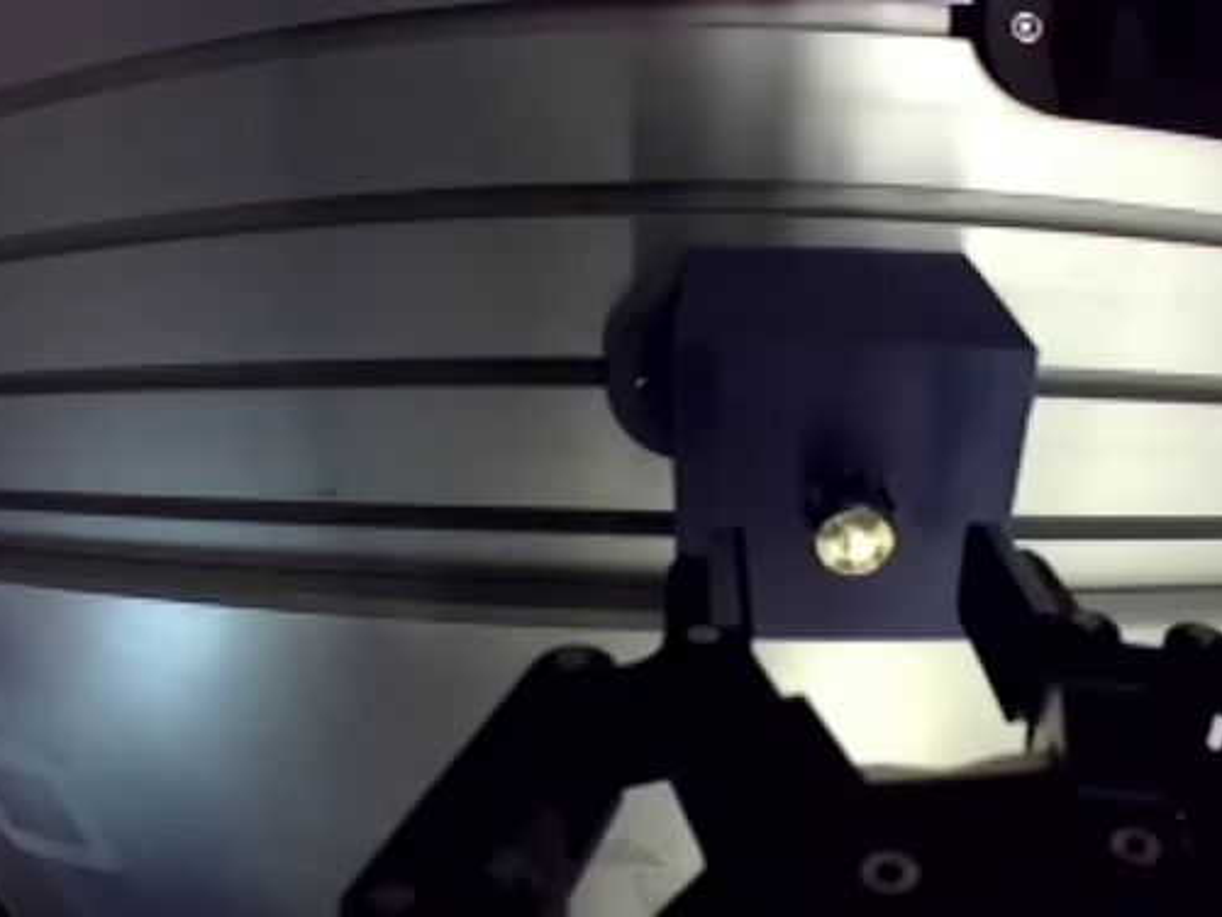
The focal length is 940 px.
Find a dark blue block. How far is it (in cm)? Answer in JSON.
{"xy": [847, 415], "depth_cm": 18.8}
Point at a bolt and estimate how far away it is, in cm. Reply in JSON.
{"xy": [854, 537], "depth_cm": 18.8}
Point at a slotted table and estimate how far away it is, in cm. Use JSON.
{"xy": [274, 293], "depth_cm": 25.4}
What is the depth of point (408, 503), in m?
0.289
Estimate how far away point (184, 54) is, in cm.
22.2
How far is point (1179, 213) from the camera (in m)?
0.235
